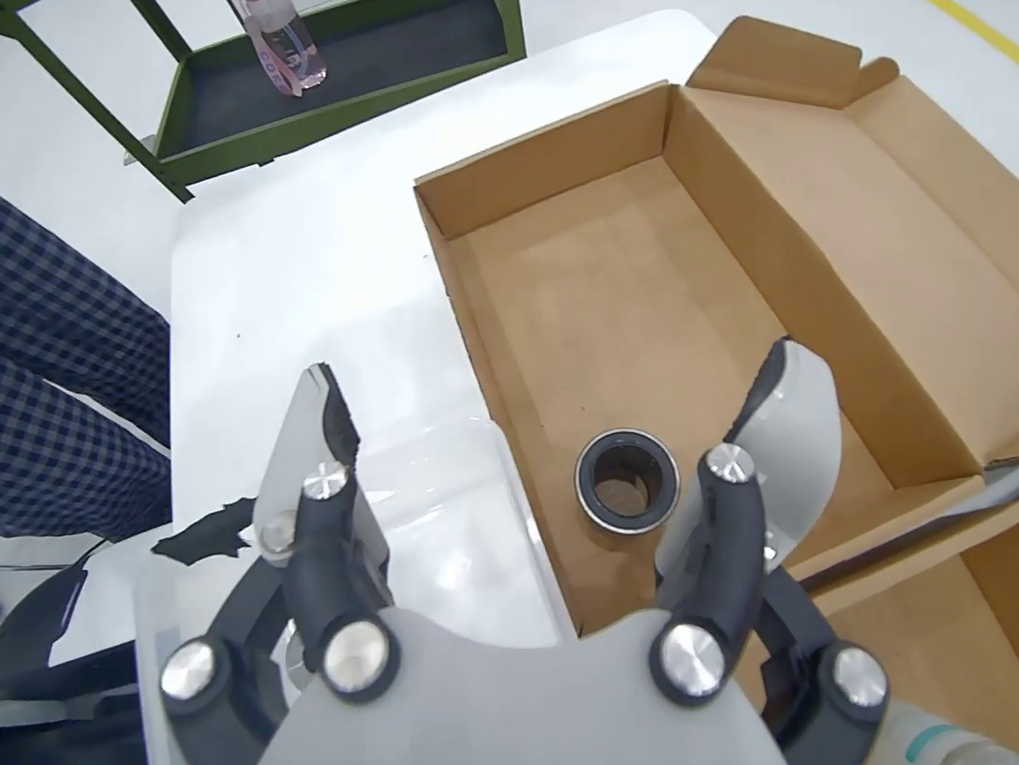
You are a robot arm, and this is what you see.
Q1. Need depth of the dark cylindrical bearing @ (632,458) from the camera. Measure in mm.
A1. 234

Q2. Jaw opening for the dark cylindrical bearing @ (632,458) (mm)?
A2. 50

